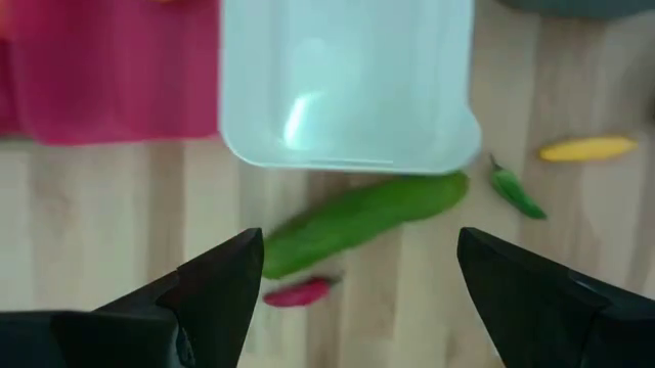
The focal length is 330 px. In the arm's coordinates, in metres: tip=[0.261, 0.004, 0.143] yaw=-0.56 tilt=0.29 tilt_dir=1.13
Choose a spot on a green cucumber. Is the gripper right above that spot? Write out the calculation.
Green cucumber: pixel (364, 221)
Spot straight below the gripper: (353, 206)
Gap right in the picture: about 0.007 m
Gap up in the picture: about -0.010 m
Picture right, in the arm's axes = (cos(yaw), sin(yaw)) = (cos(-0.56), sin(-0.56)) = (0.847, -0.531)
Picture up, in the arm's axes = (-sin(yaw), cos(yaw)) = (0.531, 0.847)
Move = gap right * picture right + gap up * picture up = 0.007 * (0.847, -0.531) + (-0.010) * (0.531, 0.847) = (0.001, -0.012) m
Goal = tip + move = (0.261, 0.004) + (0.001, -0.012) = (0.262, -0.008) m
Length of the move = sqrt(0.001^2 + (-0.012)^2) = 0.012 m
Lined up (within 0.02 m)? 0.012 < 0.02, so yes
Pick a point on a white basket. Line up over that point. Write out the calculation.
White basket: pixel (348, 92)
Spot straight below the gripper: (353, 206)
Gap right in the picture: about -0.004 m
Gap up in the picture: about 0.083 m
Picture right, in the arm's axes = (cos(yaw), sin(yaw)) = (cos(-0.56), sin(-0.56)) = (0.847, -0.531)
Picture up, in the arm's axes = (-sin(yaw), cos(yaw)) = (0.531, 0.847)
Move = gap right * picture right + gap up * picture up = -0.004 * (0.847, -0.531) + 0.083 * (0.531, 0.847) = (0.041, 0.072) m
Goal = tip + move = (0.261, 0.004) + (0.041, 0.072) = (0.302, 0.076) m
Length of the move = sqrt(0.041^2 + 0.072^2) = 0.083 m
Lined up already (within 0.02 m)? 0.083 >= 0.02, so no
